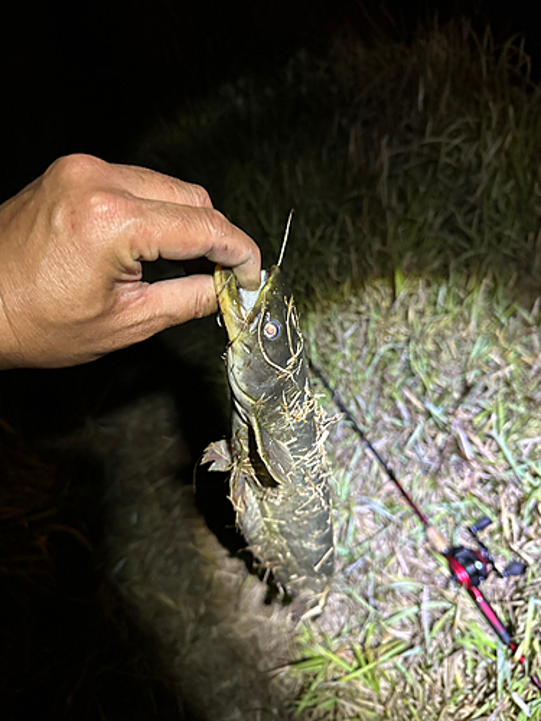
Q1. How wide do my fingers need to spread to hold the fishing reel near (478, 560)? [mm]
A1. The fishing reel near (478, 560): about 95 mm.

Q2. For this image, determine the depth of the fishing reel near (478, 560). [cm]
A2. Approximately 66.6 cm.

